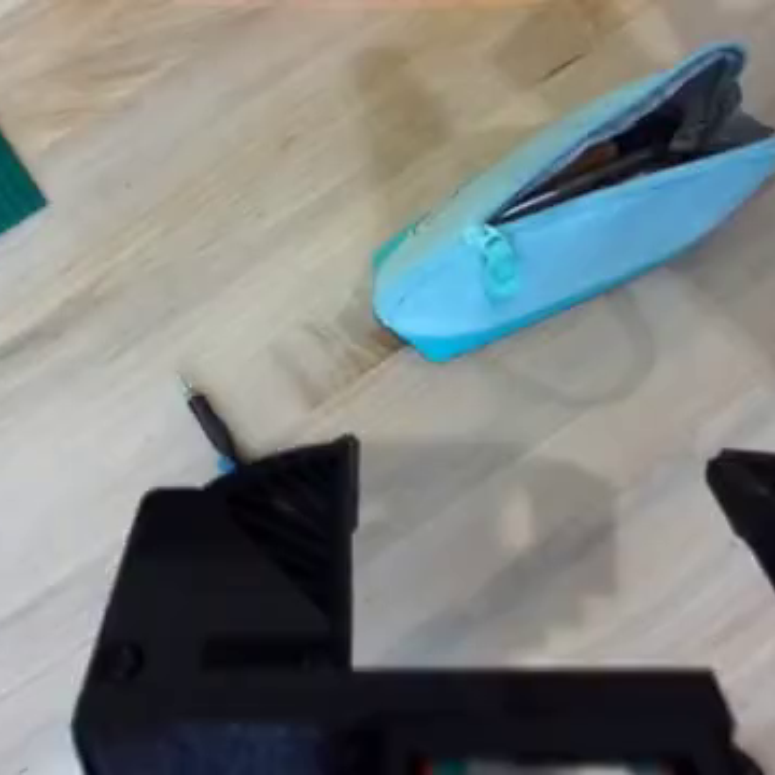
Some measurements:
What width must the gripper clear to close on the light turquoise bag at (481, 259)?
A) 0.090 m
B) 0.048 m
A) 0.090 m
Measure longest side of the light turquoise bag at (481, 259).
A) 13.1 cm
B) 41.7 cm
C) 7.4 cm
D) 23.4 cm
D) 23.4 cm
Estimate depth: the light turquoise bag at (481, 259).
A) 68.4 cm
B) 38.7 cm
B) 38.7 cm
